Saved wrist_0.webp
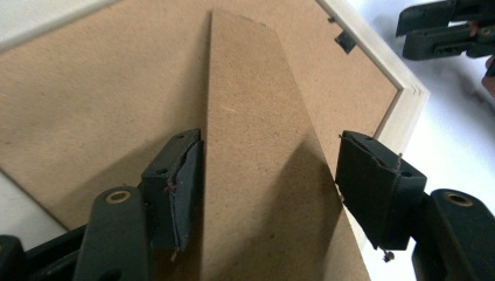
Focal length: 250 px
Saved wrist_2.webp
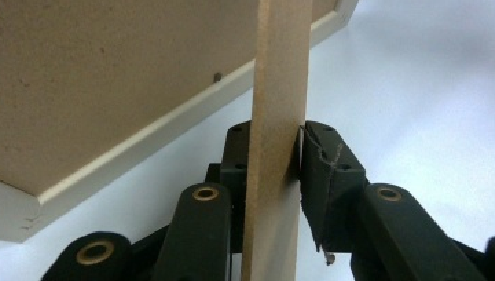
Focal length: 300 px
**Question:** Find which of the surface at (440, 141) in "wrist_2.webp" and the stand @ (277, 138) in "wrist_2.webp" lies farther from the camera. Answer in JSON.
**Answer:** {"estimate": "surface at (440, 141) in \"wrist_2.webp\""}

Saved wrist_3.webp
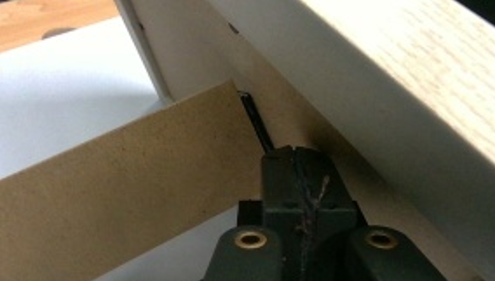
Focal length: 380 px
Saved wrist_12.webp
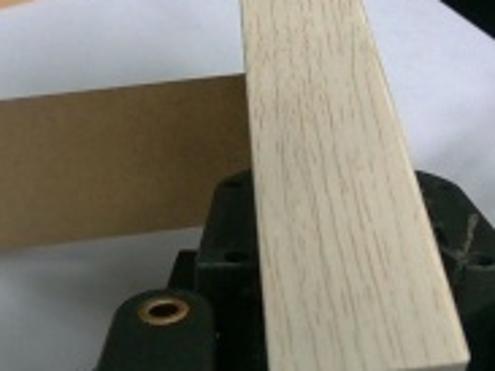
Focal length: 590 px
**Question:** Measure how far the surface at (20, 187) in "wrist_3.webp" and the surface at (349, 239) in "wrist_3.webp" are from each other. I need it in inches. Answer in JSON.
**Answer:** {"estimate_in": 5}

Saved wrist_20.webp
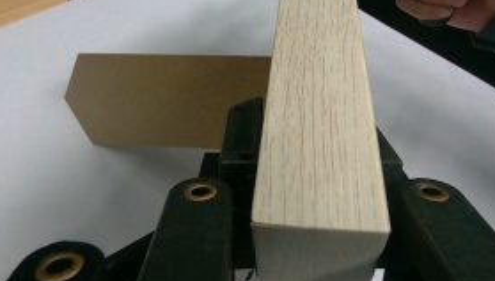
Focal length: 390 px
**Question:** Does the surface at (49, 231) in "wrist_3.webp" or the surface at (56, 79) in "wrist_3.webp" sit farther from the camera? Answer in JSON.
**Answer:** {"estimate": "surface at (56, 79) in \"wrist_3.webp\""}

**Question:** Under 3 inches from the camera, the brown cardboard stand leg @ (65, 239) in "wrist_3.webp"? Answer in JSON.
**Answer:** {"estimate": false}

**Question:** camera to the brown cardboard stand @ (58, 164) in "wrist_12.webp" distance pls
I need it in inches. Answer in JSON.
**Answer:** {"estimate_in": 9}

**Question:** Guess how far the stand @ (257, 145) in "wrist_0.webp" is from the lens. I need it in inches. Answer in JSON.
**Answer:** {"estimate_in": 4}

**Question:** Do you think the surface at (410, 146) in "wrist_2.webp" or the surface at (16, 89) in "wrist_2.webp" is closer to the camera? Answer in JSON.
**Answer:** {"estimate": "surface at (16, 89) in \"wrist_2.webp\""}

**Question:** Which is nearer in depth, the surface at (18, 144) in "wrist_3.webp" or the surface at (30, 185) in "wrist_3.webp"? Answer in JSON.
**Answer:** {"estimate": "surface at (30, 185) in \"wrist_3.webp\""}

